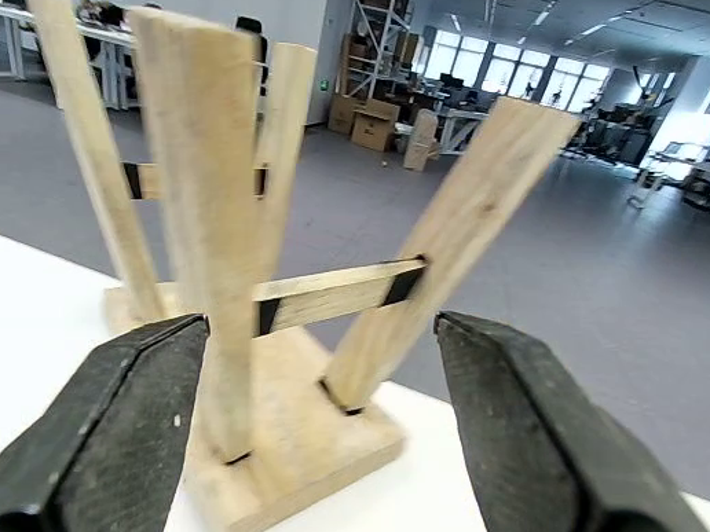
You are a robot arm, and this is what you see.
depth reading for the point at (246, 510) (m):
0.204
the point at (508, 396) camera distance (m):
0.068
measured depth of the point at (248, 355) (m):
0.172
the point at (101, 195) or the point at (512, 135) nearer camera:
point at (512, 135)
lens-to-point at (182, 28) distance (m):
0.090
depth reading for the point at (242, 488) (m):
0.213
